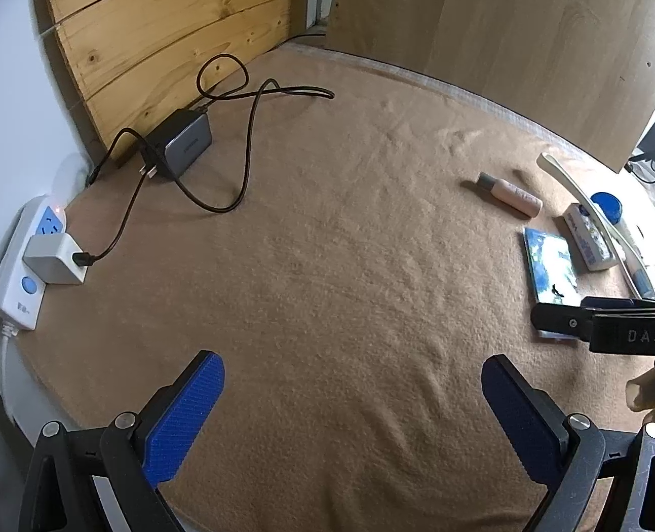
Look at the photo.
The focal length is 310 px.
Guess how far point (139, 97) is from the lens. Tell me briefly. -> 10.2 inches.
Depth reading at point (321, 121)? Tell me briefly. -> I'd estimate 12.5 inches.
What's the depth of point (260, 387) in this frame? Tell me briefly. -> Looks like 7.3 inches.
